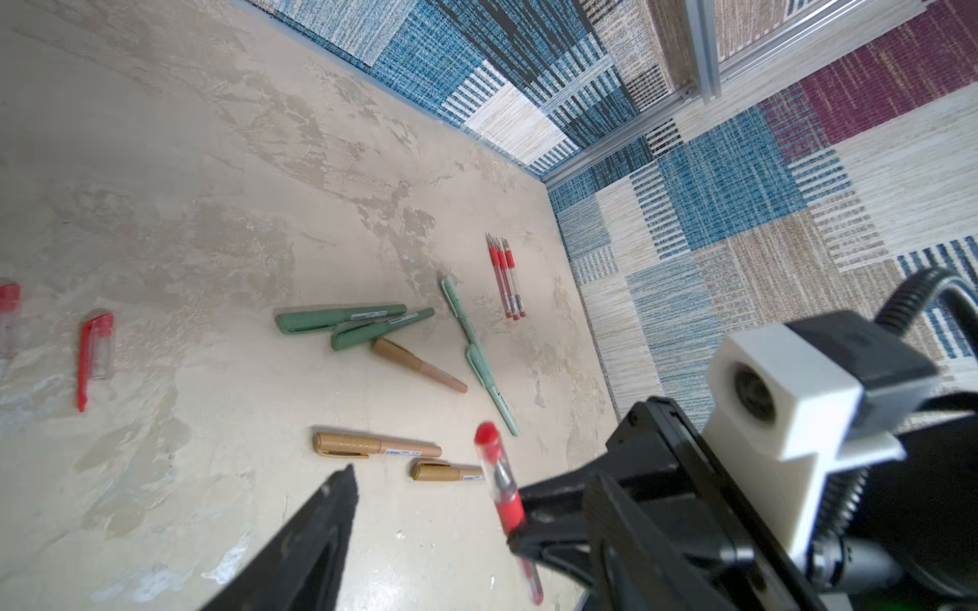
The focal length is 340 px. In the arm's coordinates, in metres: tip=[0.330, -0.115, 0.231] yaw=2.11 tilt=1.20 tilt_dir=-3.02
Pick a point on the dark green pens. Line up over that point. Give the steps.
Dark green pens: pixel (342, 318)
Where the gripper would land: (219, 513)
Offset right in the picture: about 0.047 m
Offset up in the picture: about 0.144 m
Picture right, in the arm's axes = (cos(yaw), sin(yaw)) = (cos(2.11), sin(2.11)) = (-0.513, 0.858)
Picture up, in the arm's axes = (-sin(yaw), cos(yaw)) = (-0.858, -0.513)
Move = offset right * picture right + offset up * picture up = 0.047 * (-0.513, 0.858) + 0.144 * (-0.858, -0.513) = (-0.148, -0.034) m
Goal = tip + move = (0.330, -0.115) + (-0.148, -0.034) = (0.182, -0.149) m
Distance to move = sqrt((-0.148)^2 + (-0.034)^2) = 0.152 m
Lined up already (within 0.02 m)? 0.152 >= 0.02, so no
